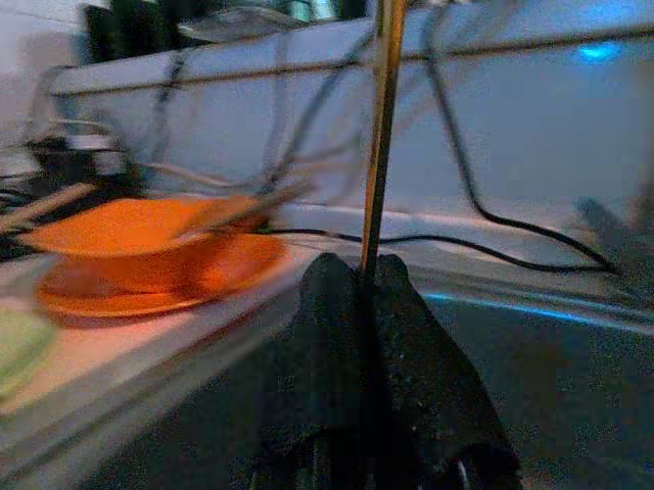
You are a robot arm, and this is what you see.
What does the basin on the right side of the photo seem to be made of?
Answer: It seems to be made of metal, probably stainless steel.
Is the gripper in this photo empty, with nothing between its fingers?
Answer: No, it holds a thin stick.
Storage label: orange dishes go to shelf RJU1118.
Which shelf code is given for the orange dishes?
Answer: RJU1118
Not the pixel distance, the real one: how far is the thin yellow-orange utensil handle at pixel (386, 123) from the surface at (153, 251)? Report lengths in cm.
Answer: roughly 25.9 centimeters
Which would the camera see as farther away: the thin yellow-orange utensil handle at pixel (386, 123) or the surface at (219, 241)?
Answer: the surface at (219, 241)
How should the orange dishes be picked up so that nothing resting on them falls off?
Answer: Keep them level and lift slowly.
